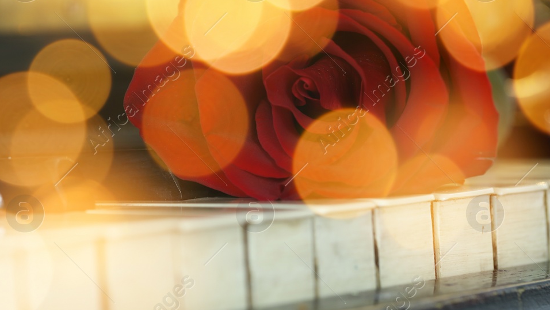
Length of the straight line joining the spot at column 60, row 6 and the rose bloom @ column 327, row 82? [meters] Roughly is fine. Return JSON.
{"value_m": 0.10}

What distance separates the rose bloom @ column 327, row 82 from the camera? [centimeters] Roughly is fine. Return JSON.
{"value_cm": 19}

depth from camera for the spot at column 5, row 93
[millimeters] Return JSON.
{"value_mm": 263}

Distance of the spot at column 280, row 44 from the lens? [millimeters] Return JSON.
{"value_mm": 201}

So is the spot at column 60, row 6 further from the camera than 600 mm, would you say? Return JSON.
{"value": false}

